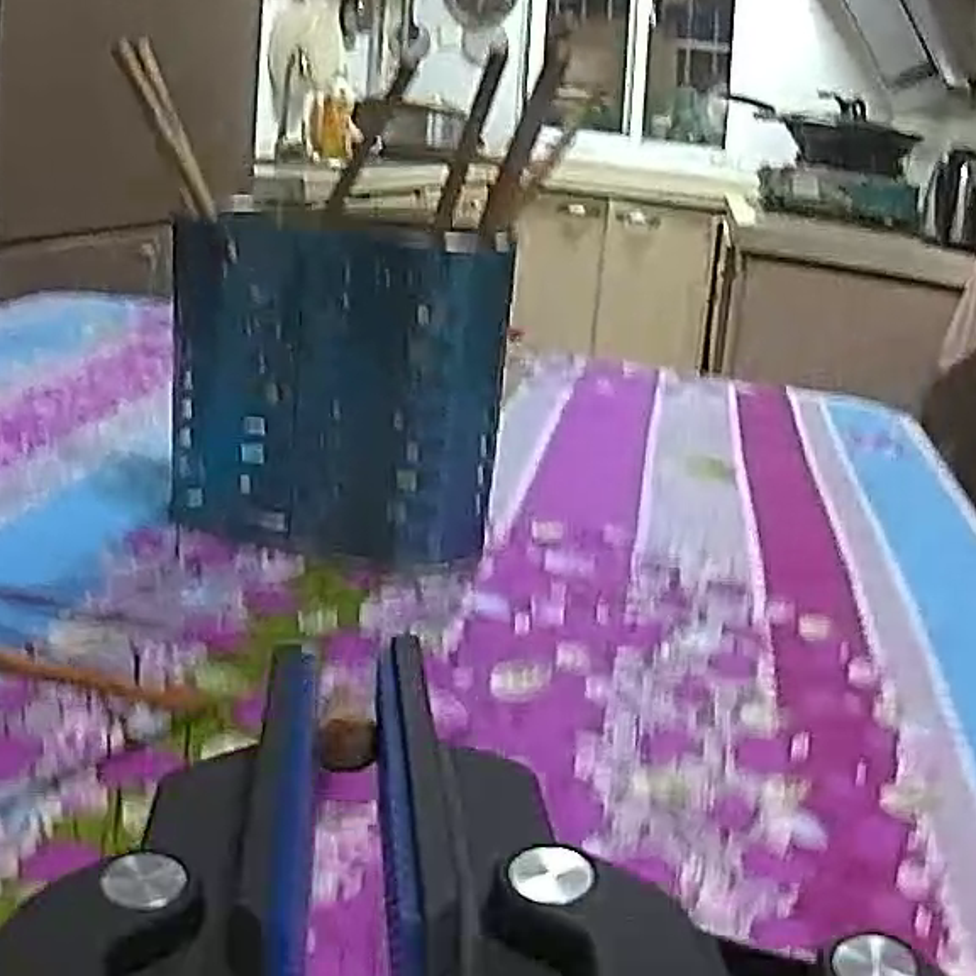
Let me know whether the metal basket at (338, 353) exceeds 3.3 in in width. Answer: yep
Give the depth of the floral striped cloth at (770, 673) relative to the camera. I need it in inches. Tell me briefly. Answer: The z-distance from the camera to the floral striped cloth at (770, 673) is 14.2 in.
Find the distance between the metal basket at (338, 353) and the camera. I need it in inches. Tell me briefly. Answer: Along the camera's viewing axis, the metal basket at (338, 353) is 16.1 in out.
